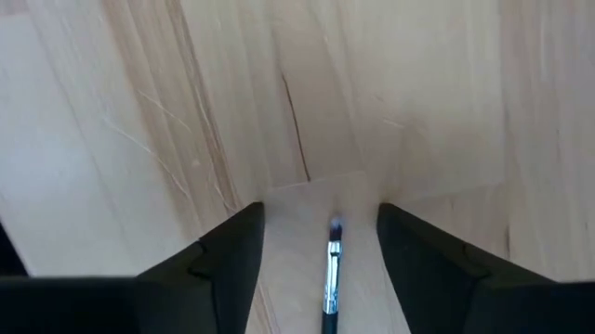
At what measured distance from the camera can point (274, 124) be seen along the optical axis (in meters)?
0.10

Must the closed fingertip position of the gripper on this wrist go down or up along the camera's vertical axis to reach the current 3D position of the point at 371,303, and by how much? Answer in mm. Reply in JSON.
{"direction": "down", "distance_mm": 35}

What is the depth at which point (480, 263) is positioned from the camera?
0.06 m

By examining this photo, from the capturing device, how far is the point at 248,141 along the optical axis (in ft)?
0.32

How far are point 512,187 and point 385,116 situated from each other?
0.05 m

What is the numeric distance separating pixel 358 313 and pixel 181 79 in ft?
0.35

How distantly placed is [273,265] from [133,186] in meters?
0.06

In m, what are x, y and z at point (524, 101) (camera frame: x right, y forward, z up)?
(0.070, 0.091, 0.019)

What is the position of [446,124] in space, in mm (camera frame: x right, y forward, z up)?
(47, 94, 13)

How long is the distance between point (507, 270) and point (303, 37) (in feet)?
0.25

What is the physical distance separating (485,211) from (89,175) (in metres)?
0.14

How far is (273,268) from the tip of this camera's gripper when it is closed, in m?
0.03

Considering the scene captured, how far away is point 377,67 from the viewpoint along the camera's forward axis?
0.294ft

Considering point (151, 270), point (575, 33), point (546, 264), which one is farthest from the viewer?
point (546, 264)

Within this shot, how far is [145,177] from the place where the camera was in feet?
0.34

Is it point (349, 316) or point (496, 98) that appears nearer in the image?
point (496, 98)

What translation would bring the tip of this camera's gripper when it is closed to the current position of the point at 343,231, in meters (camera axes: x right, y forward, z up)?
(0.006, -0.003, -0.005)

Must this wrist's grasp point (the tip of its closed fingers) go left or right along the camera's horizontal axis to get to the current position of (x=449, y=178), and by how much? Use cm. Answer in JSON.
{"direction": "right", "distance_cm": 4.0}

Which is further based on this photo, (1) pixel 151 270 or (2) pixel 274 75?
(2) pixel 274 75

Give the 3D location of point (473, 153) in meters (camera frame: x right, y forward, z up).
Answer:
(0.057, 0.097, 0.004)

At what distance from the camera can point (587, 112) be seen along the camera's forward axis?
0.09m

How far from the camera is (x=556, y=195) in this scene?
0.10 m

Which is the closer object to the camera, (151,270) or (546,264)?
(151,270)

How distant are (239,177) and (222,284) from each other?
0.145 ft

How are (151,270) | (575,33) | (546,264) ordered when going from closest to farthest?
(151,270) < (575,33) < (546,264)

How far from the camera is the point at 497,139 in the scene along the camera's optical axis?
9.5cm

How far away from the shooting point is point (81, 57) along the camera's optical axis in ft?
0.30
